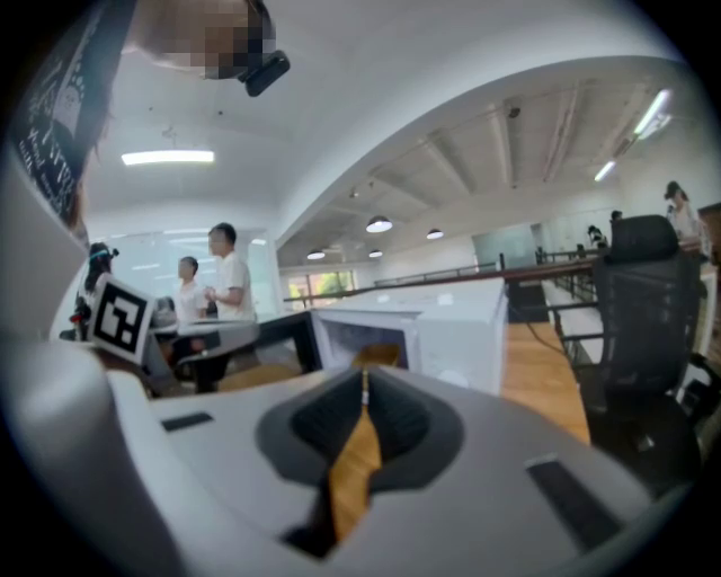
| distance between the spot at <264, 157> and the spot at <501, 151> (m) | 5.05 |
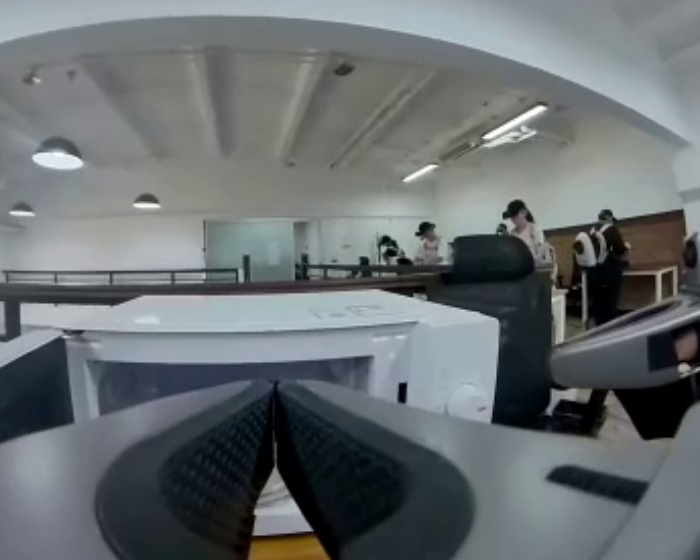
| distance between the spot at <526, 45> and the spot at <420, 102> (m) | 2.57 |
